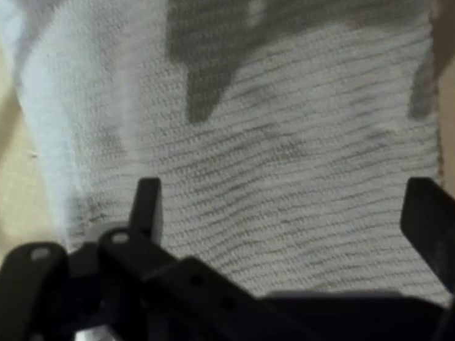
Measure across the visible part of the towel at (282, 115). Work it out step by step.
True size ≈ 19.5 cm
Endpoints: (24, 115), (436, 115)
Size in the image = 436 - 24 = 412 px
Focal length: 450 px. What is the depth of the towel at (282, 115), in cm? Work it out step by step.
Distance = focal length × true size / size in the image = 450 × 19.5 / 412 = 21.3 cm
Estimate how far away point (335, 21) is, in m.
0.202
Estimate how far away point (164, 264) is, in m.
0.101
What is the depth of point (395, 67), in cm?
20.3
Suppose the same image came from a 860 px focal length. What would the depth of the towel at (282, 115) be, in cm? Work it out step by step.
Distance = focal length × true size / size in the image = 860 × 19.5 / 412 = 40.7 cm
